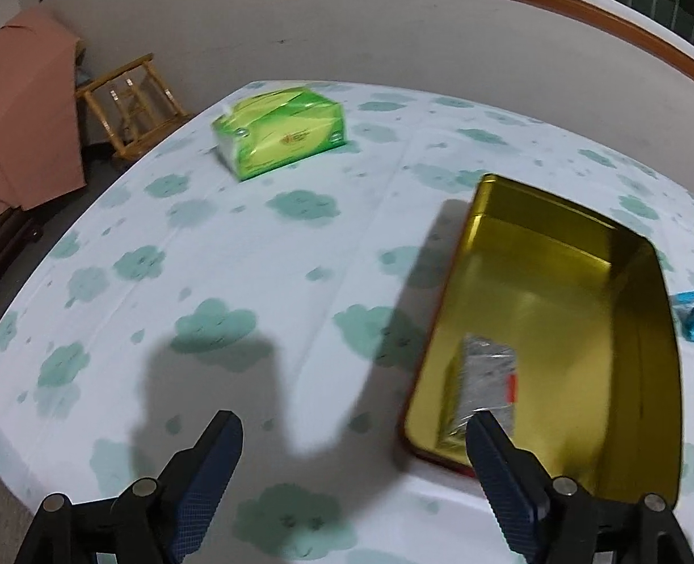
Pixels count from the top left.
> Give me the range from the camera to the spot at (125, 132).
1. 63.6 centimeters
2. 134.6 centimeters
2
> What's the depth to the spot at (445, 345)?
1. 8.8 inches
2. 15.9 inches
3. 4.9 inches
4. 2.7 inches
1
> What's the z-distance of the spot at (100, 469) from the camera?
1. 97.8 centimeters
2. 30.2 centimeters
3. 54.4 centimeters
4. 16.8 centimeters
4
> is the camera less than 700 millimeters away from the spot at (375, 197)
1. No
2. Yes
2
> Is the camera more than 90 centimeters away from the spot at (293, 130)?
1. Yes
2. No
2
